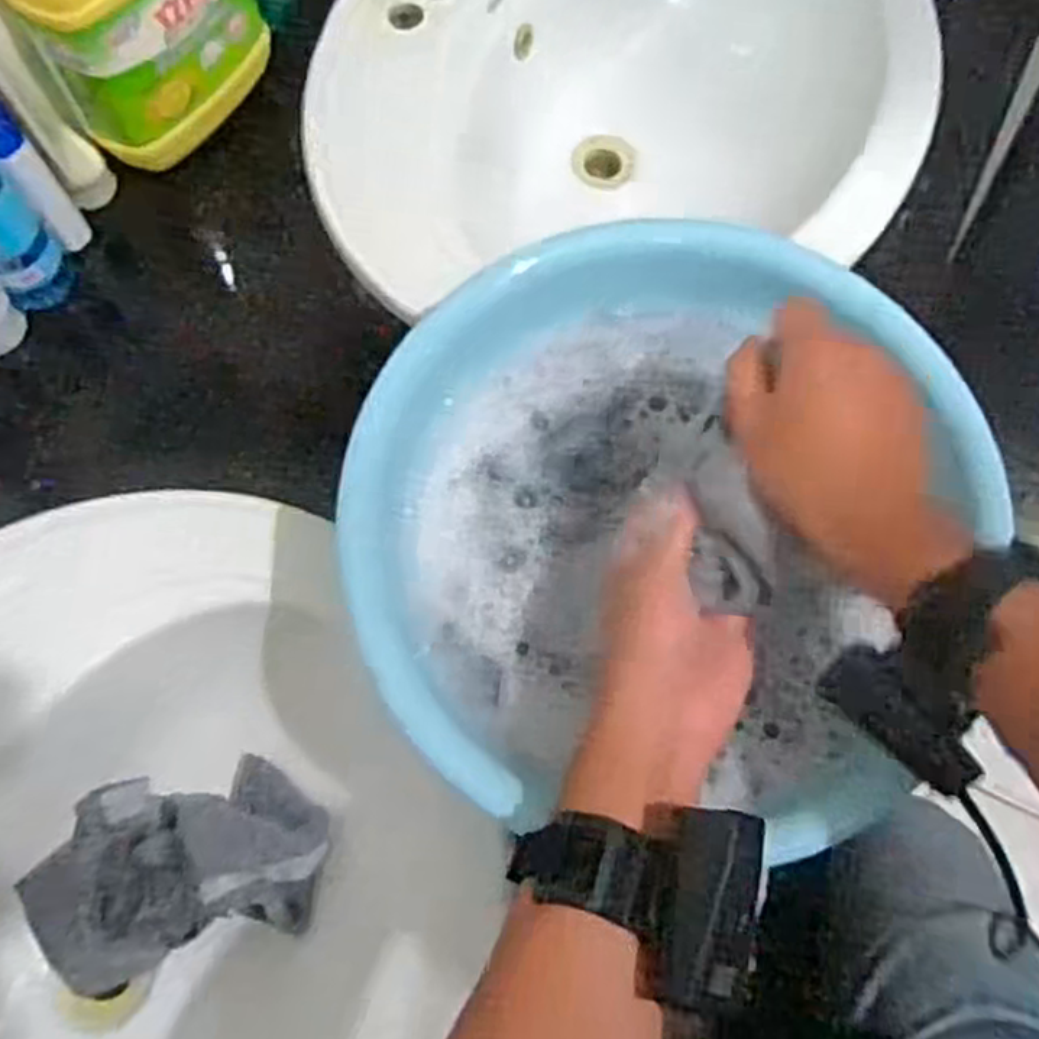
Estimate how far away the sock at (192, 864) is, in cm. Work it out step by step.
Edges: (26, 922), (330, 818)
Actual size ~ 19.6 cm
Apparent size = sqrt((330 - 26)**2 + (922 - 818)**2) = 321 px
Focal length ~ 1060 px
Distance from the camera = focal length * actual size / apparent size = 1060 * 19.6 / 321 = 64.7 cm
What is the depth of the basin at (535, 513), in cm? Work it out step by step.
Edges: (335, 538), (1013, 538)
Actual size ~ 38.0 cm
Apparent size = 1013 - 335 = 678 px
Distance from the camera = focal length * actual size / apparent size = 1060 * 38.0 / 678 = 59.4 cm
